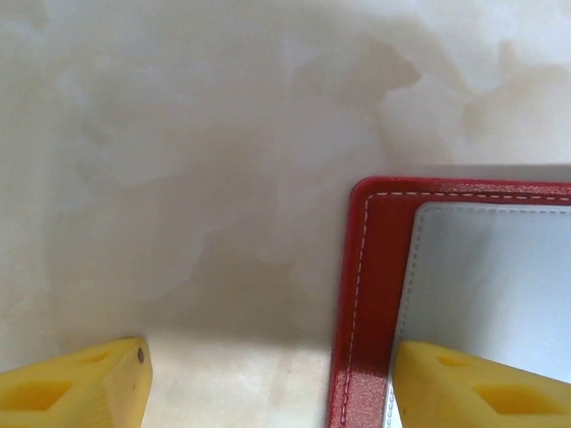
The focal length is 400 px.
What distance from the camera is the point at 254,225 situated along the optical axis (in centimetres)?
8.5

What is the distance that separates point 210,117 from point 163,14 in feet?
0.065

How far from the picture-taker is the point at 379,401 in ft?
0.326

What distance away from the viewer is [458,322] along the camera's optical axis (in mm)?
93

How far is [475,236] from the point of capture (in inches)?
3.44

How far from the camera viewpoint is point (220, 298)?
0.090 m

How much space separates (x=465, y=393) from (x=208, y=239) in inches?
2.18

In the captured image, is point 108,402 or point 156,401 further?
point 156,401

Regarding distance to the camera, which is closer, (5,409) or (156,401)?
(5,409)

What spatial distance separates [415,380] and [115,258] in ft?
0.222

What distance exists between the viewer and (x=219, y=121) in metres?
0.077

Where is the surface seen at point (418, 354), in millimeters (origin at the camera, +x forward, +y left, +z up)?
(83, -27, -29)

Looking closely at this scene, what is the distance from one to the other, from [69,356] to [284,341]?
0.152 feet

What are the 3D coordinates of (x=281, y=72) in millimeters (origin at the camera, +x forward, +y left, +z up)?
(76, 1, 27)

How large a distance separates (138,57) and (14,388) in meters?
0.062

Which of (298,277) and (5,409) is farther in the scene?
(298,277)

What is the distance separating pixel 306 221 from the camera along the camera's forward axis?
3.39 inches

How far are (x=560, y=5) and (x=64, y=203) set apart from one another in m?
0.104

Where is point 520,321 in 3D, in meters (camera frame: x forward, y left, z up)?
(0.094, -0.054, -0.025)

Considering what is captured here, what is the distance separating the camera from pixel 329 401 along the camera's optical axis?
0.101 meters

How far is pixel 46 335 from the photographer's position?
0.088 metres
